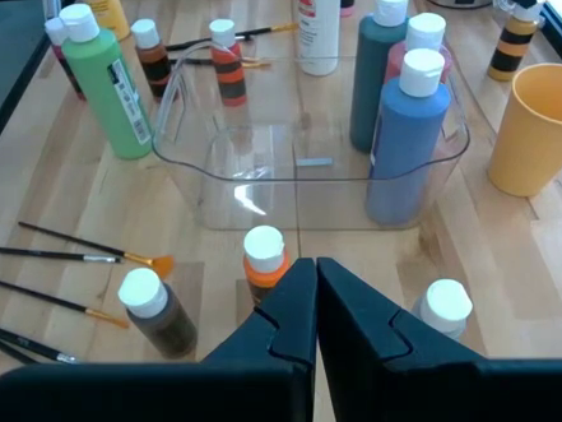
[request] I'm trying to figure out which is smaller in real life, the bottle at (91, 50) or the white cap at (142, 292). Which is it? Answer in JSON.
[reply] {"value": "white cap"}
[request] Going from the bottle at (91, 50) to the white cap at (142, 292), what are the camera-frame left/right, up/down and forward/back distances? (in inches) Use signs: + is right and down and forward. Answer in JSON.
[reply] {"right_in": 3.2, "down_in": 7.7, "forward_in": -4.1}
